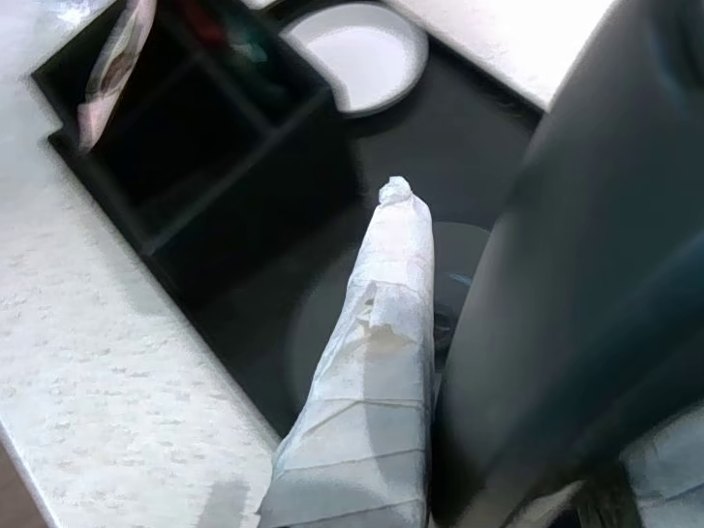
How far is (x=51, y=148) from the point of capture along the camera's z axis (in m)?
0.448

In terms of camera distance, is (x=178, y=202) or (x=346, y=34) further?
(x=346, y=34)

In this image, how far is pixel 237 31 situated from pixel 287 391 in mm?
196

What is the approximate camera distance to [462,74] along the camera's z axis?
0.420 m

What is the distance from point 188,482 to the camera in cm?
31.0

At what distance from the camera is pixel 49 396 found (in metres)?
0.349

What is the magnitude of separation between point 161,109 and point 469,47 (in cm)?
22.0

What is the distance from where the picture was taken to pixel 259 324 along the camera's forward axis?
34.7 centimetres

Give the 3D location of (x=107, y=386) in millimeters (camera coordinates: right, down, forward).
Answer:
(-126, 64, 346)

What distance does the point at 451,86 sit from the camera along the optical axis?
416mm

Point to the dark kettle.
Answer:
(684, 206)

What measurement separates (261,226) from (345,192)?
2.06 inches

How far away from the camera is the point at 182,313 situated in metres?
0.353

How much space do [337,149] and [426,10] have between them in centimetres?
20.7

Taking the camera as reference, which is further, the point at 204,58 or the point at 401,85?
the point at 401,85

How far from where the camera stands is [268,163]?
1.001ft

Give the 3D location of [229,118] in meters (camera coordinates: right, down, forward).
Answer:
(-0.066, -0.081, 0.360)
